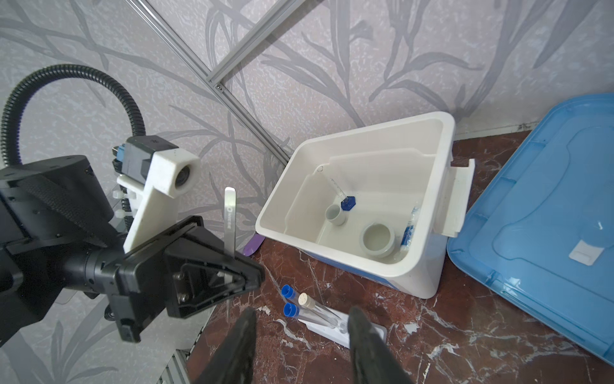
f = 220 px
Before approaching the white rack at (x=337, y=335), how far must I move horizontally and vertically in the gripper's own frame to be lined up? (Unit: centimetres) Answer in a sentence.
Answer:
Go 6.6 cm right and 26.6 cm down.
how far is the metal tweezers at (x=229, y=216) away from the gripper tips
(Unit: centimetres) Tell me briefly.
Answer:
About 11.2 cm from the metal tweezers at (x=229, y=216).
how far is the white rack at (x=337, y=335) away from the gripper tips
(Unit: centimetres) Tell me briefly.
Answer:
About 31.5 cm from the white rack at (x=337, y=335).
